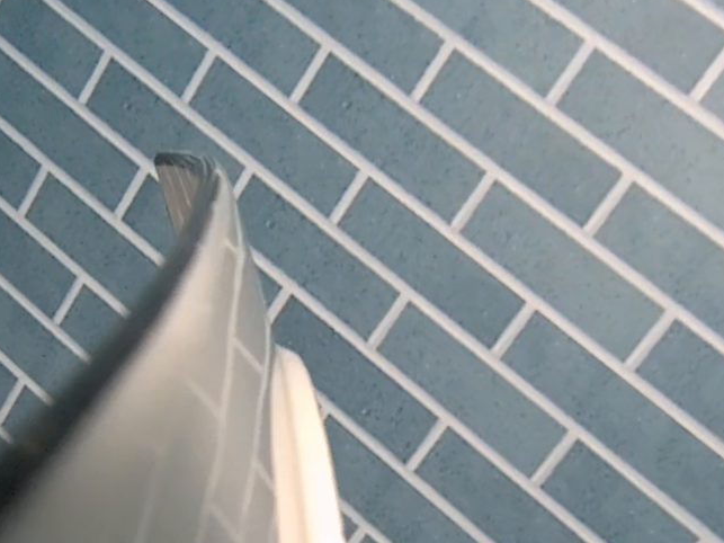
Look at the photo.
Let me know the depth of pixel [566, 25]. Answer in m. From the viewpoint of this photo, pixel [566, 25] is 0.479 m away.
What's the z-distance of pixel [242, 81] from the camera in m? Pixel [242, 81] appears at a camera distance of 0.518 m.
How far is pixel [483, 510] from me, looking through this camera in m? The distance between the camera and pixel [483, 510] comes out to 0.454 m.
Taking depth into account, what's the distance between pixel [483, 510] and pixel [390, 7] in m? The real-world distance between pixel [483, 510] and pixel [390, 7] is approximately 0.290 m.
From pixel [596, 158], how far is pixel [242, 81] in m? The direct distance between pixel [596, 158] and pixel [242, 81] works out to 0.222 m.
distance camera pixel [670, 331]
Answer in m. The scene depth at pixel [670, 331] is 0.446 m.
